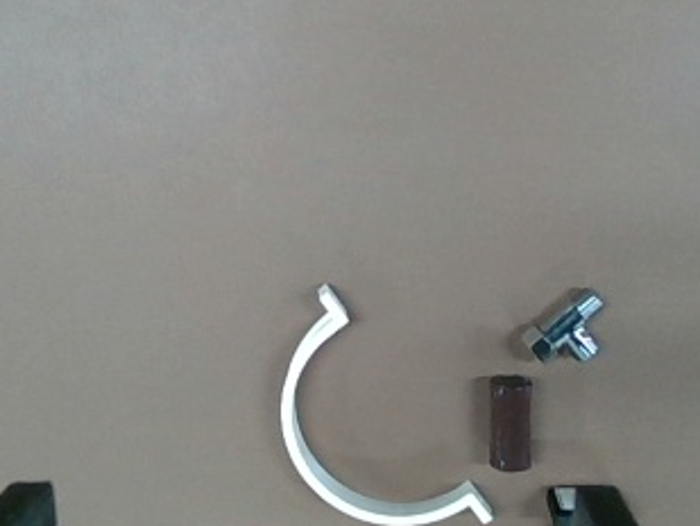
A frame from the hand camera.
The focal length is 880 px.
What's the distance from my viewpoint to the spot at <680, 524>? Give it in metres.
0.640 m
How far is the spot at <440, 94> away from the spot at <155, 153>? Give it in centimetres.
20.1 cm
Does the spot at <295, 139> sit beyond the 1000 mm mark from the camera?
nope
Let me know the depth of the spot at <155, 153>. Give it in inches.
23.9 in
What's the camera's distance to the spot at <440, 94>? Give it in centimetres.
59.5 cm
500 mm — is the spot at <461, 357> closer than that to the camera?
nope
